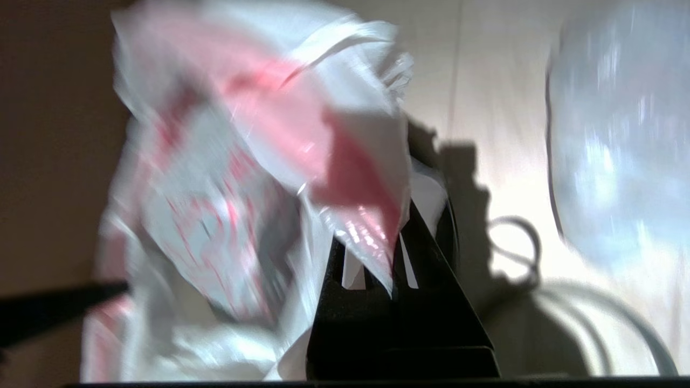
(1) Measure the straight-line distance from the surface at column 76, row 226 to the surface at column 582, row 75. (Unit: cm)
Solution: As the crow flies, the surface at column 76, row 226 to the surface at column 582, row 75 is 82.0 cm.
(2) Can you tell how far the surface at column 509, row 231 is from the camera? (Unit: cm)
Solution: From the viewpoint of this photo, the surface at column 509, row 231 is 47.9 cm away.
(3) the surface at column 424, row 75 further than 100 cm from cam
Solution: No
